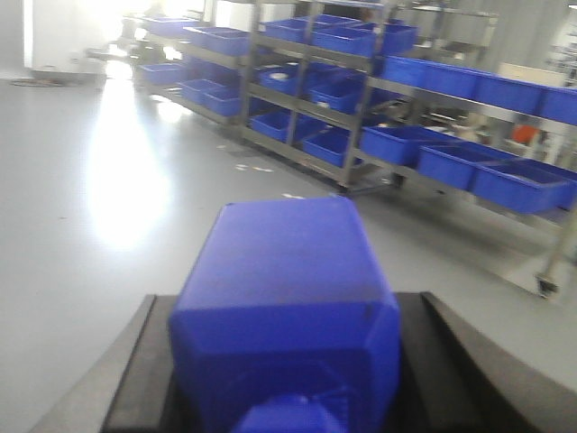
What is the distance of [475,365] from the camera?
8.2 cm

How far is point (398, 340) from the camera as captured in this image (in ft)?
0.282

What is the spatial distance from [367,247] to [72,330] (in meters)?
1.678

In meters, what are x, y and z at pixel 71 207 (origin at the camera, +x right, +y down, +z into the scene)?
(-1.119, 0.031, 2.320)

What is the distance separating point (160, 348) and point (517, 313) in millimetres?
2324

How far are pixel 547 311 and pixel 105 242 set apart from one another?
6.865 ft

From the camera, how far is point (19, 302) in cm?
159.9

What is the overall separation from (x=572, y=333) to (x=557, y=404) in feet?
7.404

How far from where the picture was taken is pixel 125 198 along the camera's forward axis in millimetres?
2512

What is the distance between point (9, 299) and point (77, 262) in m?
0.327

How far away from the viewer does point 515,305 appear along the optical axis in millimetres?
2140

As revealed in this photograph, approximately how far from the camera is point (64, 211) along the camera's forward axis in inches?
88.98

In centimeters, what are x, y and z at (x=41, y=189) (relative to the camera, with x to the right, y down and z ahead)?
(-134.9, -6.1, 245.2)

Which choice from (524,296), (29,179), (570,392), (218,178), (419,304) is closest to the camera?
(570,392)

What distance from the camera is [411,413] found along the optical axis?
8.3 centimetres

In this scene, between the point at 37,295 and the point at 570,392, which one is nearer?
the point at 570,392

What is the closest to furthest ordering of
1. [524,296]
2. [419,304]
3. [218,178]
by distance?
[419,304]
[524,296]
[218,178]

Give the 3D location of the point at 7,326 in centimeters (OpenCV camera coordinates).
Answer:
(-92.4, 41.2, 147.9)

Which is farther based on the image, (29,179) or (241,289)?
(29,179)

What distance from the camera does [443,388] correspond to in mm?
82

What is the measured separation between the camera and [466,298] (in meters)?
2.124

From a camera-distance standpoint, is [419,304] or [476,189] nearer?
[419,304]

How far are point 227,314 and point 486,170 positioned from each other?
92.89 inches
